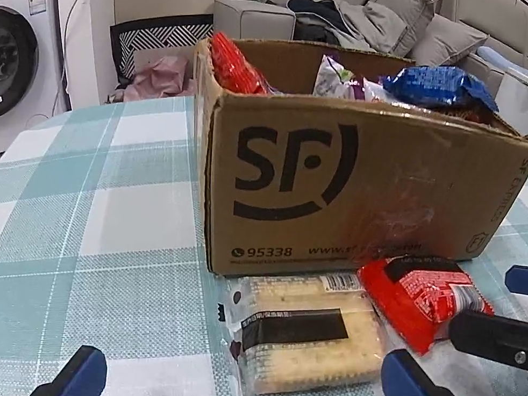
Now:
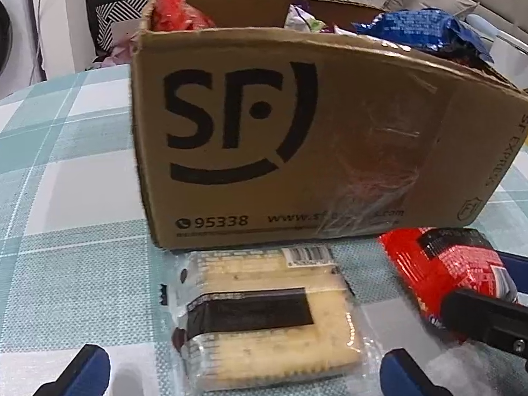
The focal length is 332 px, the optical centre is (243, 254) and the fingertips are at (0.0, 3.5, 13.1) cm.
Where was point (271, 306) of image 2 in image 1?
[313, 323]
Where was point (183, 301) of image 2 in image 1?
[238, 318]
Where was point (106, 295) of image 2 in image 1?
[164, 312]
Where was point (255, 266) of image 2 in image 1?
[298, 290]
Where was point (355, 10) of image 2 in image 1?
[381, 61]
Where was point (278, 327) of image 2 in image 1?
[320, 340]
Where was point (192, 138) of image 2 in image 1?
[256, 182]
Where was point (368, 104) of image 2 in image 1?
[396, 157]
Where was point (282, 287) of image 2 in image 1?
[321, 308]
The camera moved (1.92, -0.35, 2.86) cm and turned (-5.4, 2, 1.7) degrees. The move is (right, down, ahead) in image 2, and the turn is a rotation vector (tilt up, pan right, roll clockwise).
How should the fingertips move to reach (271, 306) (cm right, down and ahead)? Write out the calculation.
Match in image 1: (313, 323)
Lens distortion: small
With the camera's turn undone = (313, 323) rotated by (5.4, -2, -1.7) degrees = (302, 289)
Disparity in x = 302 - 271 = 31 px
Pixels from centre = 302 - 243 = 59 px
Depth = (focal length * move right - pixels from centre * move ahead) / disparity = (332 * 1.92 - 59 * 2.86) / 31 = (637.44 - 168.74) / 31 = 468.7 / 31 = 15.1 cm
Right of the camera = (x - centre x) * depth / focal length = (271 - 243) * 15.1 / 332 = 1.3 cm
Down from the camera = (y - centre y) * depth / focal length = (306 - 254) * 15.1 / 332 = 2.4 cm
From the fingertips = (right, down, depth) - fingertips = (1.3, 2.4, 15.1) - (0.0, 3.5, 13.1) = (1.3, -1.1, 2.0) cm
If I closed now, would that point be between the fingertips? no
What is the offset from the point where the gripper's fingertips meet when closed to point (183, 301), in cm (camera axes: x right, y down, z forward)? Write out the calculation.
Match in image 1: (238, 318)
Lens distortion: small
With the camera's turn undone = (238, 318) rotated by (5.4, -2, -1.7) degrees = (228, 286)
Disparity in x = 228 - 183 = 45 px
Pixels from centre = 228 - 243 = -15 px
Depth = (focal length * move right - pixels from centre * move ahead) / disparity = (332 * 1.92 - (-15) * 2.86) / 45 = (637.44 - (-42.9)) / 45 = 680.34 / 45 = 15.1 cm
Right of the camera = (x - centre x) * depth / focal length = (183 - 243) * 15.1 / 332 = -2.7 cm
Down from the camera = (y - centre y) * depth / focal length = (301 - 254) * 15.1 / 332 = 2.1 cm
From the fingertips = (right, down, depth) - fingertips = (-2.7, 2.1, 15.1) - (0.0, 3.5, 13.1) = (-2.7, -1.4, 2.0) cm
If I closed now, would that point be between the fingertips? no
